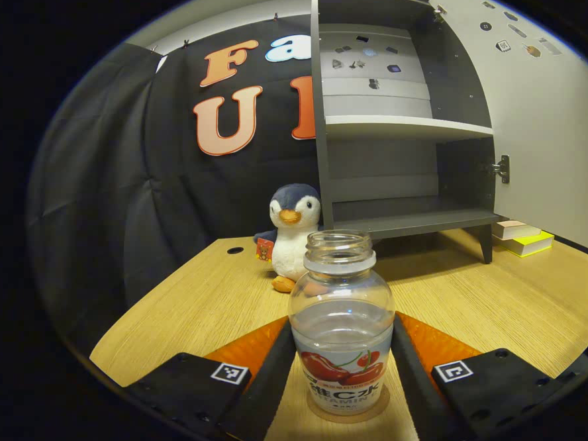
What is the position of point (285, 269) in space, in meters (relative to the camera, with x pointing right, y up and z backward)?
(-0.022, -0.114, -0.438)

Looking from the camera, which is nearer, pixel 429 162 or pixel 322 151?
pixel 322 151

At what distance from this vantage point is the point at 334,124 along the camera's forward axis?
0.295 m

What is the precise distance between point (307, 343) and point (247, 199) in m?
0.796

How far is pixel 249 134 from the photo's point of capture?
77.3 centimetres

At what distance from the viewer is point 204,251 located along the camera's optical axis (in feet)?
2.424

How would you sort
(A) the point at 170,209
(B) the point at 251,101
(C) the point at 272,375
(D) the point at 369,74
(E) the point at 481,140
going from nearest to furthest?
1. (C) the point at 272,375
2. (E) the point at 481,140
3. (D) the point at 369,74
4. (B) the point at 251,101
5. (A) the point at 170,209

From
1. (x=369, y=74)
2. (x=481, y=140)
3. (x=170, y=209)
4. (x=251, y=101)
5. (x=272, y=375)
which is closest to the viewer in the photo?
(x=272, y=375)

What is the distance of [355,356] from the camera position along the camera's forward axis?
0.089 meters

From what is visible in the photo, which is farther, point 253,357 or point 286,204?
point 286,204

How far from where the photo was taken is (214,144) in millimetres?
810

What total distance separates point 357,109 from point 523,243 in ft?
2.084

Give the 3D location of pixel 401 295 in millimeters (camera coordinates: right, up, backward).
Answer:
(186, -156, -327)

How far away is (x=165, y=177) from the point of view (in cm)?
84.3

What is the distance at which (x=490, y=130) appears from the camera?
24.9 centimetres

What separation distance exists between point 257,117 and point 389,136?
0.540 m

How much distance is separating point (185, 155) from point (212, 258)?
0.547 metres

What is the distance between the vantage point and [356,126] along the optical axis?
12.43 inches

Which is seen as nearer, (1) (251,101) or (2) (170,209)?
(1) (251,101)

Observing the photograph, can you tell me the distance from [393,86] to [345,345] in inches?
29.07

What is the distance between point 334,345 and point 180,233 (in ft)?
3.296

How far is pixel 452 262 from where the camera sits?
1.258 feet

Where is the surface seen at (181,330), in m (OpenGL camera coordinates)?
(-0.229, -0.225, -0.310)
